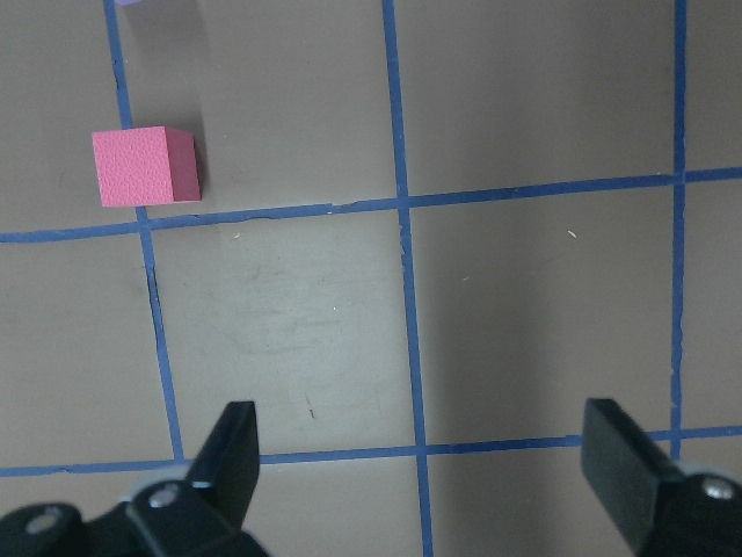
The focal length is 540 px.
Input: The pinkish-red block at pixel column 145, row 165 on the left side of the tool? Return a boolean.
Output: True
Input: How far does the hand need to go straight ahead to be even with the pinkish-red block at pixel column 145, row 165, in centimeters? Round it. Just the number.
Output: 29
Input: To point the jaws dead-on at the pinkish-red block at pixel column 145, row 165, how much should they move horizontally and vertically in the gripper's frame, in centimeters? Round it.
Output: left: 21, then up: 7
